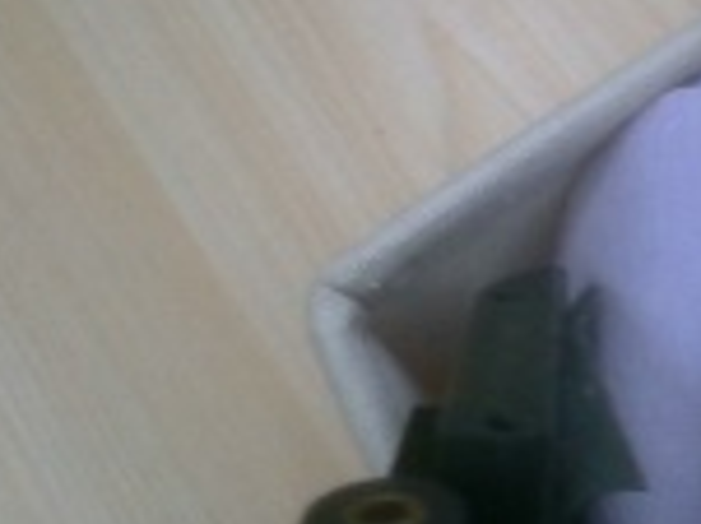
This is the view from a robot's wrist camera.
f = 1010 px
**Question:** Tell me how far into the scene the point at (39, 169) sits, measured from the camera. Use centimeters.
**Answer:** 24.4 cm.

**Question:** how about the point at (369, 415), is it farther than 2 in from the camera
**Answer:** Yes.

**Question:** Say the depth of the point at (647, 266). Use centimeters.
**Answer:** 9.3 cm.

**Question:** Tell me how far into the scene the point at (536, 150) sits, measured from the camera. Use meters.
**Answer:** 0.093 m.

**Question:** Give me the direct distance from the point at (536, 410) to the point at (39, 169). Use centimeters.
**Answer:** 18.9 cm.

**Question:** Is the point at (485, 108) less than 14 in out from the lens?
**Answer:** Yes.

